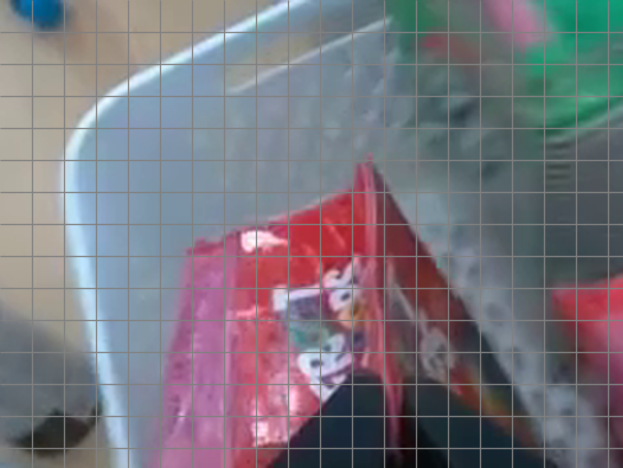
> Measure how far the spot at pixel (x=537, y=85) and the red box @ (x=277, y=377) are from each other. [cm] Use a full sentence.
Measured point to point, the spot at pixel (x=537, y=85) and the red box @ (x=277, y=377) are 5.9 cm apart.
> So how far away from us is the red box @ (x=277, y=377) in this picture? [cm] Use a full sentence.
From where the picture was taken, the red box @ (x=277, y=377) is about 11.7 cm away.
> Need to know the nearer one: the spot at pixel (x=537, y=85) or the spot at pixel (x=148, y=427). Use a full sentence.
Between the spot at pixel (x=537, y=85) and the spot at pixel (x=148, y=427), the lens is nearest to the spot at pixel (x=537, y=85).
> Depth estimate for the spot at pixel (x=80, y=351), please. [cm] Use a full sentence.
In this image, the depth of the spot at pixel (x=80, y=351) is roughly 27.9 cm.
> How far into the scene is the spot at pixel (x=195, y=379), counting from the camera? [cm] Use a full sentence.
In this image, the depth of the spot at pixel (x=195, y=379) is roughly 12.0 cm.
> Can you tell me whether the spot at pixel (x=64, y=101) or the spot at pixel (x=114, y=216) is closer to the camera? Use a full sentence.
Checking the spot at pixel (x=64, y=101) against the spot at pixel (x=114, y=216), the one with less depth is the spot at pixel (x=114, y=216).
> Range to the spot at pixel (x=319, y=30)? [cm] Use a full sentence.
The camera is separated from the spot at pixel (x=319, y=30) by 21.8 cm.
